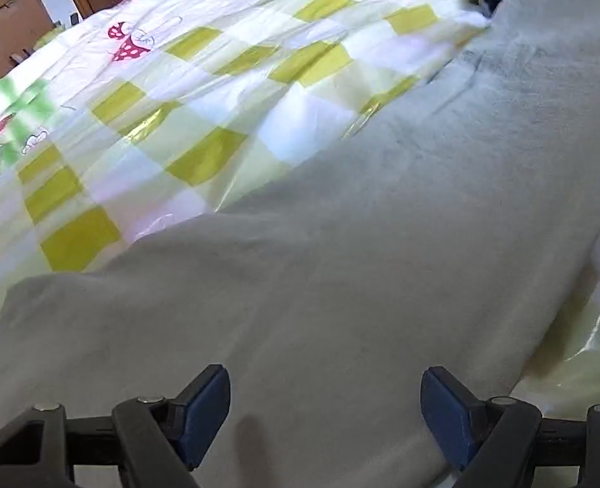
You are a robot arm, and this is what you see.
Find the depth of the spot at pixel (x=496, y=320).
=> I'd estimate 155mm.
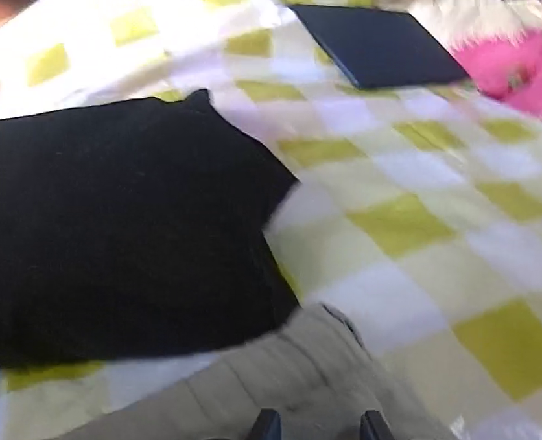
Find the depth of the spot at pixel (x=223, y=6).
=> I'd estimate 540mm.
